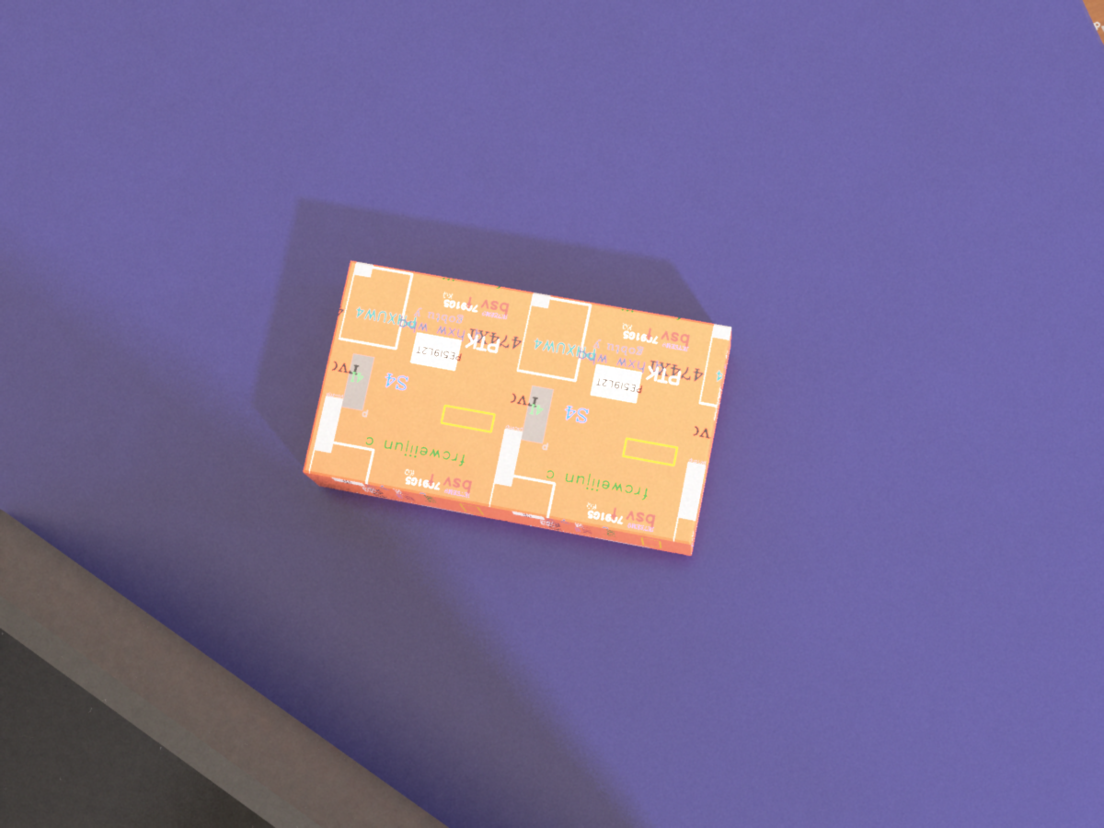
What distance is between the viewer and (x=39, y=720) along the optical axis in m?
0.701

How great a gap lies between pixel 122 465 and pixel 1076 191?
0.373m

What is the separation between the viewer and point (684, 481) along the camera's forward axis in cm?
67.3

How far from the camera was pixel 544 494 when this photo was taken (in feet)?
2.217

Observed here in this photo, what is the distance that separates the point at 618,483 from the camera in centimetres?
67.5

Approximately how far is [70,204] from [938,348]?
0.338 m

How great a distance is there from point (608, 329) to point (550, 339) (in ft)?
0.069

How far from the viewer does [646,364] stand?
682mm

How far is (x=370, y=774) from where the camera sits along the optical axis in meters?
0.682

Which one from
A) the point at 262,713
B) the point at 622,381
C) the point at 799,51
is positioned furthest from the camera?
the point at 799,51

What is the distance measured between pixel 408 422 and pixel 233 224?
0.118m

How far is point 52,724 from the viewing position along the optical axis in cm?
70.0

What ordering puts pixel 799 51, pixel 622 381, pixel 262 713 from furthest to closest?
pixel 799 51
pixel 622 381
pixel 262 713

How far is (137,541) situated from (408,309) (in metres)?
0.136

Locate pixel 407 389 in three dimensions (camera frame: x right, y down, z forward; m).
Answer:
(-0.052, -0.009, 0.687)

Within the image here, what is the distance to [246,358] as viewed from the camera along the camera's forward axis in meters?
0.727

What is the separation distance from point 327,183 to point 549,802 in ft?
0.821

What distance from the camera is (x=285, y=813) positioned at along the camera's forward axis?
0.472 meters

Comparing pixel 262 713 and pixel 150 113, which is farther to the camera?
pixel 150 113

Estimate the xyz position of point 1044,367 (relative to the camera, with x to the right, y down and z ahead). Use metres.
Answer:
(0.181, -0.017, 0.703)

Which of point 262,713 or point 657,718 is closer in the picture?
point 262,713

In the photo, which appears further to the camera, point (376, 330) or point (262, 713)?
point (376, 330)

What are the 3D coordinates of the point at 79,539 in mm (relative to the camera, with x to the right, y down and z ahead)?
(-178, 47, 718)
